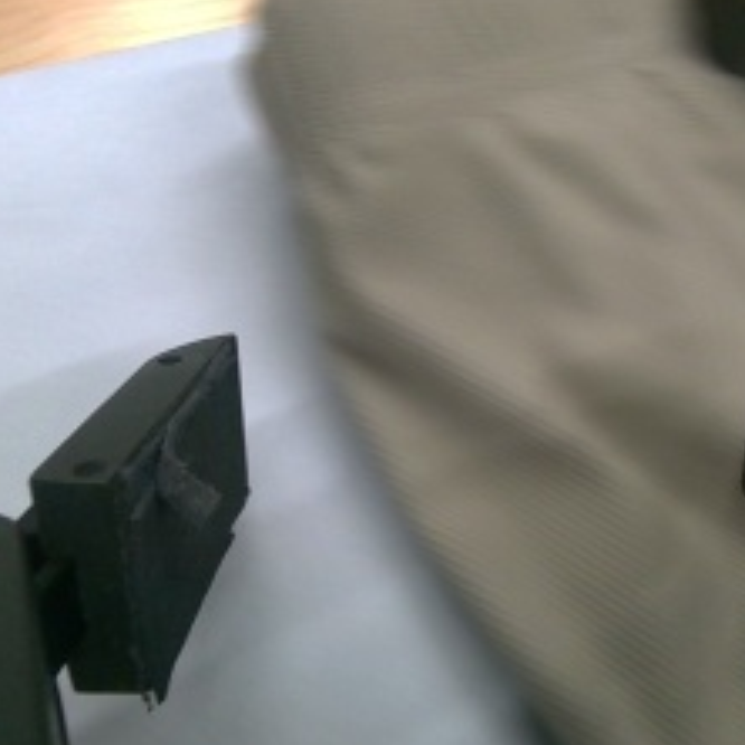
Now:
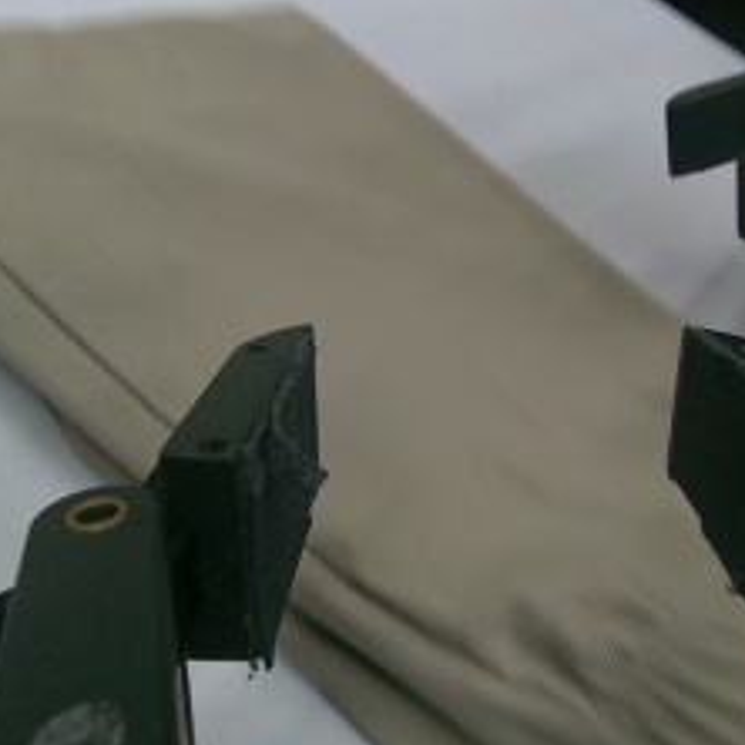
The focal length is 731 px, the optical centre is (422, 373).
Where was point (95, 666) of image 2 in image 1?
on the gripper
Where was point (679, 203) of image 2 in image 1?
out of view
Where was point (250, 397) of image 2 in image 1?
on the gripper
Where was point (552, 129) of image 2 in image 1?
out of view
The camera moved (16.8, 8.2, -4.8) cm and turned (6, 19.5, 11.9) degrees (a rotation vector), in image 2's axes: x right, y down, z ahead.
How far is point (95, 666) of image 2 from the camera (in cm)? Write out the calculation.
In image 1: it moves with the camera, so can't triangulate
Estimated depth ≈ 5.1 cm
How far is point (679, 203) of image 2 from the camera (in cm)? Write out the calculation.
In image 1: out of view, so can't triangulate
Estimated depth ≈ 31.7 cm
